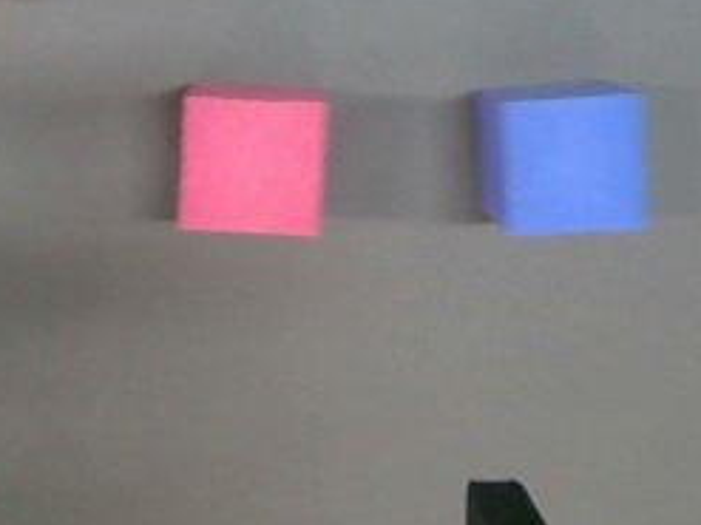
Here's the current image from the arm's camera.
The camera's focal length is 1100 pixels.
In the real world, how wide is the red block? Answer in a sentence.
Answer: I'd say 0.063 m.
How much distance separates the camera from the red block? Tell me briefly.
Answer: About 0.480 m from the camera.
